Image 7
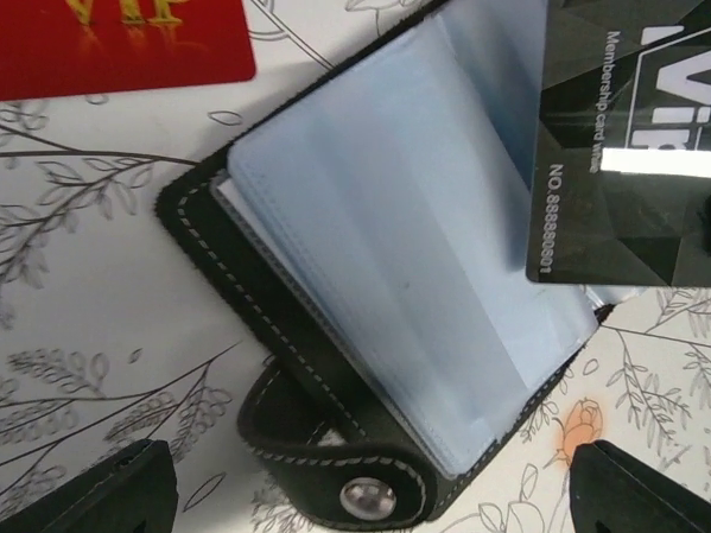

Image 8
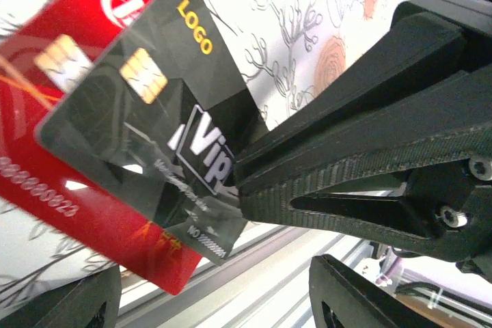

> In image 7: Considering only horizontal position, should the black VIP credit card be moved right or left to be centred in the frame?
left
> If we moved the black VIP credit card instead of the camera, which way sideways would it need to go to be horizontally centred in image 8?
right
